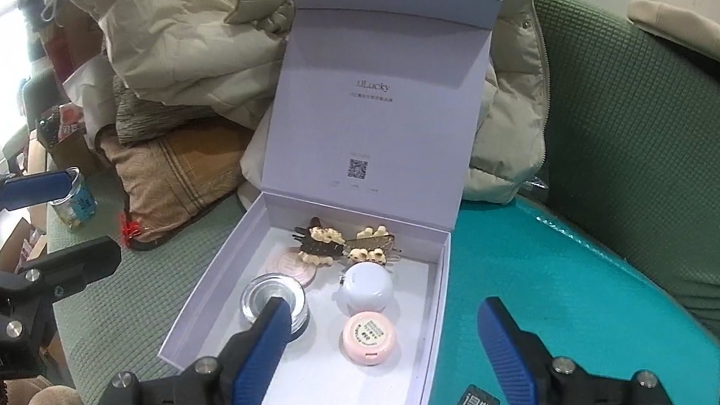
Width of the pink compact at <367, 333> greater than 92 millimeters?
No.
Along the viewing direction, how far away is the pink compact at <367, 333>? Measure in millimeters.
267 millimeters.
